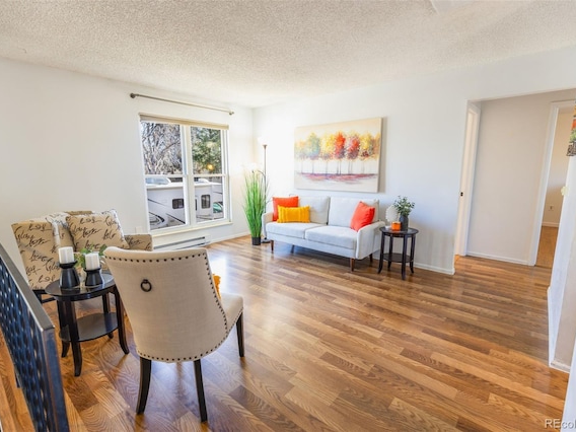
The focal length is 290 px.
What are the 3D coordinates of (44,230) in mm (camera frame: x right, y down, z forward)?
(-2091, 126, 2507)

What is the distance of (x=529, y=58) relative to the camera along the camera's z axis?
2.95m

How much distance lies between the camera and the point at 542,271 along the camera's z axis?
3.73 metres

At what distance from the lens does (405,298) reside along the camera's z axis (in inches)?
117

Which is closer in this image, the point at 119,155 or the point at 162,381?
the point at 162,381

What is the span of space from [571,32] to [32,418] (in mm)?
4347

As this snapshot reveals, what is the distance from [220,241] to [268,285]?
2.11 metres

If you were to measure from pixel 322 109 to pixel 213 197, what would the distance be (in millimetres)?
2348

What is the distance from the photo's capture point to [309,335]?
2.34 m

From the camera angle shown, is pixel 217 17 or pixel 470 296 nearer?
pixel 217 17

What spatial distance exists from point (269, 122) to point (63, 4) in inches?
138

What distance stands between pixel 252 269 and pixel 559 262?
3077 mm

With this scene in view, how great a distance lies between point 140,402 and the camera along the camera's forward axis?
1.59 meters

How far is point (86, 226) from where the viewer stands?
2799 mm

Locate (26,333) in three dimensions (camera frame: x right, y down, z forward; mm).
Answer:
(-985, 442, 1102)

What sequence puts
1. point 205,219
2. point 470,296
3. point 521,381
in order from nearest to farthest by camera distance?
point 521,381 → point 470,296 → point 205,219

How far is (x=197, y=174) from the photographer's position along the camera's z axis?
186 inches

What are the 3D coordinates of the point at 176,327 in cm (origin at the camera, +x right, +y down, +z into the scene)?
(-55, 55, 146)

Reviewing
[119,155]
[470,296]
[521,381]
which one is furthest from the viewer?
[119,155]

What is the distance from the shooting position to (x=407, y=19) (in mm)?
2186

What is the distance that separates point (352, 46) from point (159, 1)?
62.9 inches

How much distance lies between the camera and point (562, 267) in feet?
7.47
